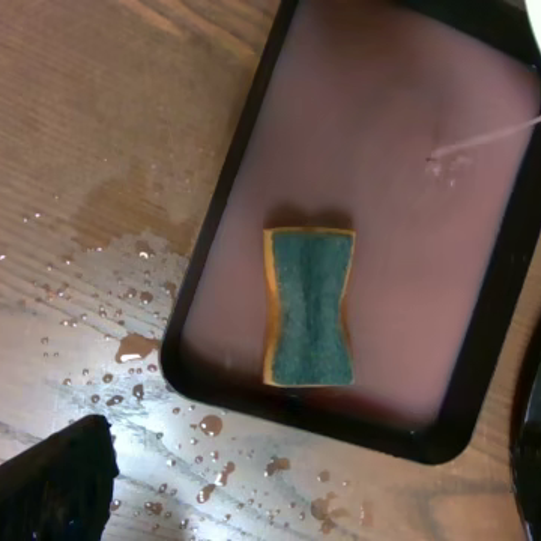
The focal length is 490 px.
Input: Along the gripper's pointing direction, would the sponge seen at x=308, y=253 lie beyond a 50cm advance?
Output: Nope.
